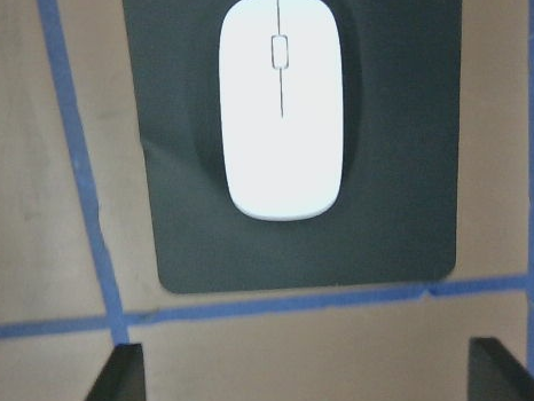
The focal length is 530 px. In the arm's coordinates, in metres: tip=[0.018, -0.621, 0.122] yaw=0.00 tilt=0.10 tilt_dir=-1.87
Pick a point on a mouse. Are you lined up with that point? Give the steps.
Mouse: at (280, 62)
Where the gripper would land: (293, 222)
Gap right in the image ≈ -0.006 m
Gap up in the image ≈ 0.086 m
Image right, in the arm's axes = (cos(yaw), sin(yaw)) = (cos(0.00), sin(0.00)) = (1.000, 0.000)
Image up, in the arm's axes = (-sin(yaw), cos(yaw)) = (0.000, 1.000)
Move = gap right × image right + gap up × image up = -0.006 × (1.000, 0.000) + 0.086 × (0.000, 1.000) = (-0.006, 0.086) m
New position = tip + move = (0.018, -0.621) + (-0.006, 0.086) = (0.012, -0.535) m
Distance to move = √((-0.006)² + 0.086²) = 0.086 m
Lined up (within 0.02 m)? 0.086 ≥ 0.02, so no
